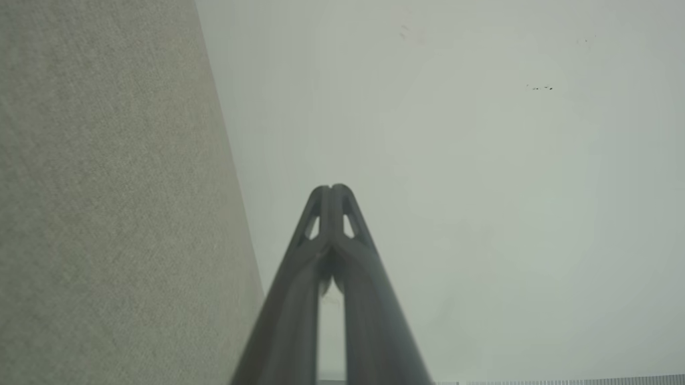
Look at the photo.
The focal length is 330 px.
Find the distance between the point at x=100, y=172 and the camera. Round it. Around 18cm.
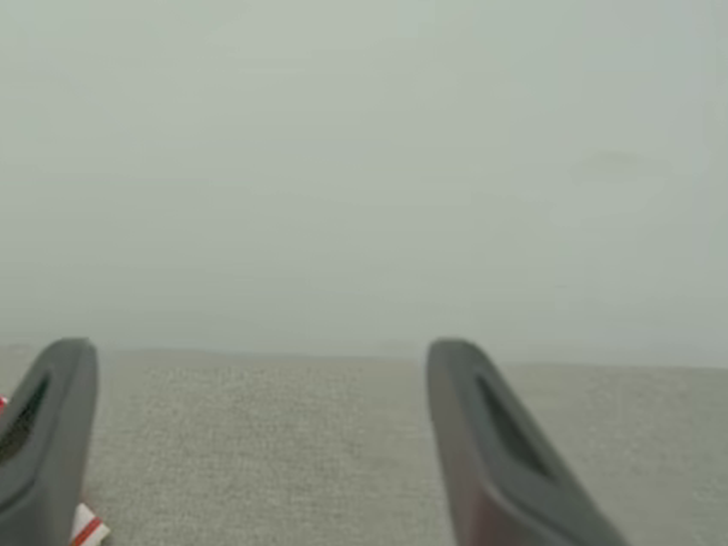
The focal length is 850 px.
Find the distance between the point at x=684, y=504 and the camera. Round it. Around 37cm.
